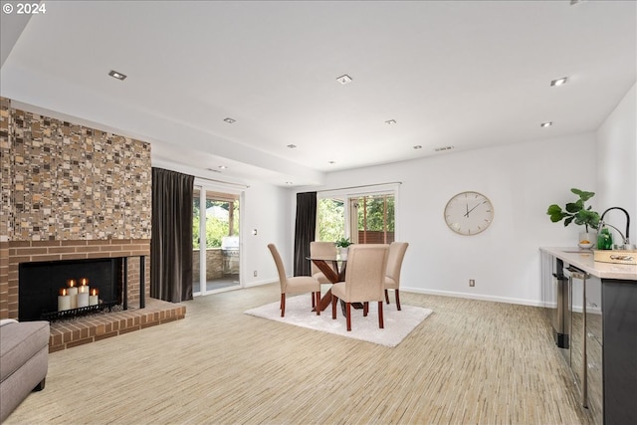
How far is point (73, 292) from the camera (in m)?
3.470
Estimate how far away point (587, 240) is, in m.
4.246
